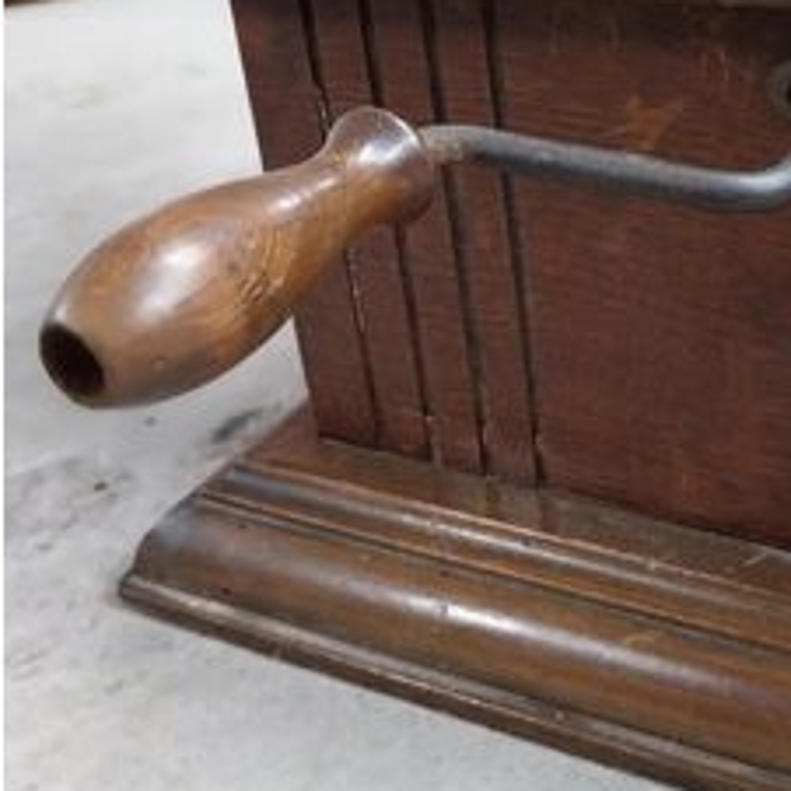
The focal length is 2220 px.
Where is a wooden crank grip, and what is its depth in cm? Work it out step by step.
Location: (225, 267)
Opposite edges: (50, 376), (421, 141)
Span in the image = √((421 - 50)² + (376 - 141)²) = 439 px
True span ≈ 7.9 cm
Depth = focal length × true span / span in the image = 2220 × 7.9 / 439 = 39.9 cm
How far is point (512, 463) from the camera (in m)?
0.594
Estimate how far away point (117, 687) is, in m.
0.579
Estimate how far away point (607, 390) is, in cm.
56.8
